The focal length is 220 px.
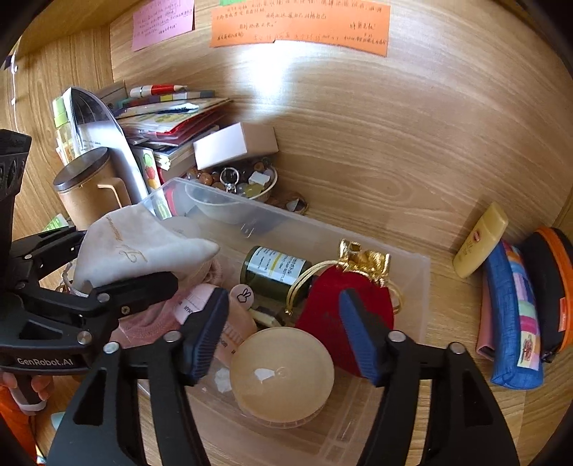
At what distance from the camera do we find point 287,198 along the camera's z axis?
0.956 ft

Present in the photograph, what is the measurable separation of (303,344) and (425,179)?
0.739 feet

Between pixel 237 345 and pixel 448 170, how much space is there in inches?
10.55

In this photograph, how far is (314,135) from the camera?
23.6cm

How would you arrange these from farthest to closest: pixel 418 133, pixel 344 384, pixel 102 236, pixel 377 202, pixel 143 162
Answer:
pixel 377 202, pixel 143 162, pixel 418 133, pixel 344 384, pixel 102 236

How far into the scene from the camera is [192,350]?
0.068 m

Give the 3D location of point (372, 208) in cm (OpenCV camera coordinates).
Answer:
(11.5, -3.7, 26.6)

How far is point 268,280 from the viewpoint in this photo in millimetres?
171

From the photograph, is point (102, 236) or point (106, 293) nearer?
point (106, 293)

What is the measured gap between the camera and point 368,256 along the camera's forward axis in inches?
5.60

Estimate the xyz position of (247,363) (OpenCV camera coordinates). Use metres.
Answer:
(-0.018, 0.064, 0.099)

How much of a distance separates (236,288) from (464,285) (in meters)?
0.273

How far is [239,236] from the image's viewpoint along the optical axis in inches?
9.14

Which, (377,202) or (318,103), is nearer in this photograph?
(318,103)

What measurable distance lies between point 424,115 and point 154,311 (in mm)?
308

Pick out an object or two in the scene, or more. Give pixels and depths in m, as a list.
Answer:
- wooden desk (394, 161): 0.217 m
- red velvet pouch (325, 310): 0.141 m
- round amber lid (282, 373): 0.095 m

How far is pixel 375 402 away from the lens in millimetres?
131

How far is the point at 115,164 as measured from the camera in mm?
209
